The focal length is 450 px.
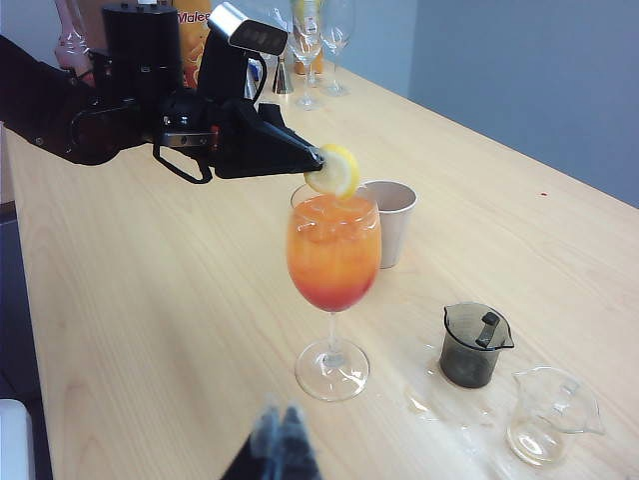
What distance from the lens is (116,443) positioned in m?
0.397

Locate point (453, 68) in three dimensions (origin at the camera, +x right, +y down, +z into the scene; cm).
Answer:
(59.2, -78.3, 210.2)

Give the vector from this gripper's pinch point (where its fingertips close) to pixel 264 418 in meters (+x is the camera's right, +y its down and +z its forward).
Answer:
(-0.047, 0.127, 0.319)

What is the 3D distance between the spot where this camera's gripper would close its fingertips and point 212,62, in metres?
0.324

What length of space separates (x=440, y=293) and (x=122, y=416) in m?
0.360

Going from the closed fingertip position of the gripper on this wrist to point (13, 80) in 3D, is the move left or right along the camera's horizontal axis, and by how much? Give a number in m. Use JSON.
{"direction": "left", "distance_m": 0.209}

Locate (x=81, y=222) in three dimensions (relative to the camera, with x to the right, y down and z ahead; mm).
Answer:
(-357, -23, 667)

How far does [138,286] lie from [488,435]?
1.375 feet

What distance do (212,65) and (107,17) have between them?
0.294 feet

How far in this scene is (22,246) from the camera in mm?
624

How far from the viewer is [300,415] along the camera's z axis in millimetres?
416

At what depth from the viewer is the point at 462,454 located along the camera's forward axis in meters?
0.387

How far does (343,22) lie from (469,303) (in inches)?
31.32

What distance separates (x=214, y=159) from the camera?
0.362 meters

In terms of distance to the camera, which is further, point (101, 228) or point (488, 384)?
point (101, 228)

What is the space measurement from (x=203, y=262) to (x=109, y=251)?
133 mm

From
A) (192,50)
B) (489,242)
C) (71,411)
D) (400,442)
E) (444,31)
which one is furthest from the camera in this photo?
(444,31)

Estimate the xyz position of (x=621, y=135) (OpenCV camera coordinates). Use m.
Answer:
(0.985, -0.342, 1.515)

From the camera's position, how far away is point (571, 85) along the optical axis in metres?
1.619

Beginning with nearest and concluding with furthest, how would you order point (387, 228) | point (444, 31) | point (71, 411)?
point (71, 411) → point (387, 228) → point (444, 31)

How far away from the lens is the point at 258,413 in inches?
16.48

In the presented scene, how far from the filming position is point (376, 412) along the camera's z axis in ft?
1.373

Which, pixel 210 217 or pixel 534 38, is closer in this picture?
pixel 210 217

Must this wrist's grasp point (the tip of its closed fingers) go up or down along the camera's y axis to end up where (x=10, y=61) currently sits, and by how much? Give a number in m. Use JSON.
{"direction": "up", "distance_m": 0.159}

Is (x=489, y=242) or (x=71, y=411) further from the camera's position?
(x=489, y=242)

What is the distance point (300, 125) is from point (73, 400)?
0.667m

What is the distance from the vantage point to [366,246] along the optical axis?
33.9cm
